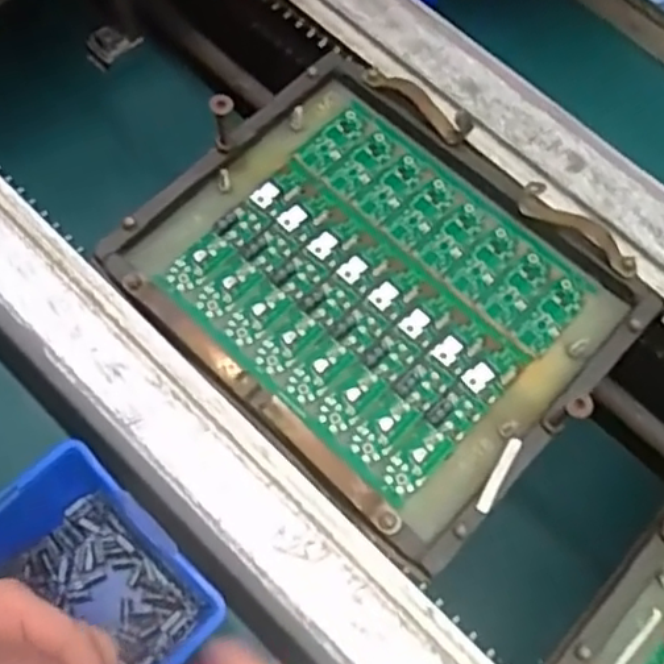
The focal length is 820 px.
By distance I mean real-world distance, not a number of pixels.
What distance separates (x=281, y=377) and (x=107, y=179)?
0.321m

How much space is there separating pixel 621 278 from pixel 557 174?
2.57 inches

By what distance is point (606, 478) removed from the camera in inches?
18.95

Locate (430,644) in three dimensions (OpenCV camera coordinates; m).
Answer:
(0.040, 0.128, 0.341)

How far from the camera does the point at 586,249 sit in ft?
1.322

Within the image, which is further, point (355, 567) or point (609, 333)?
point (609, 333)

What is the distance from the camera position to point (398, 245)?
1.369 feet

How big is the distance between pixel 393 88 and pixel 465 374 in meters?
0.158

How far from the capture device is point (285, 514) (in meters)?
0.356

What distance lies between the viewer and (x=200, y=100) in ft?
1.937

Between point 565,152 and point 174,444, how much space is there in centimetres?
24.8

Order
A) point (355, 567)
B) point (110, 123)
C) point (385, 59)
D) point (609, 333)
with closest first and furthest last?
point (355, 567) → point (609, 333) → point (385, 59) → point (110, 123)

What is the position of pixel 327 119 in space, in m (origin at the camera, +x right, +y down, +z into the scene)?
(-0.003, -0.117, 0.445)

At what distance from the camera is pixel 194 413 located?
0.370m

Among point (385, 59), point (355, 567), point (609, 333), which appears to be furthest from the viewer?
point (385, 59)

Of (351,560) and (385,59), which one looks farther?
(385,59)

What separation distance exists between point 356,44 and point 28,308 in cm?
23.0

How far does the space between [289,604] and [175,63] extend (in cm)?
39.3

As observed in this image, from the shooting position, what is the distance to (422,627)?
34.3 centimetres

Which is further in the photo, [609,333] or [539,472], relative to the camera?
[539,472]

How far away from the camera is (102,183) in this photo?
634mm

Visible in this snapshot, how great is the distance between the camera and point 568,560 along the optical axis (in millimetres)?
486

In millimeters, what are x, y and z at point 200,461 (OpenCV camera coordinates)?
(-58, 57, 361)
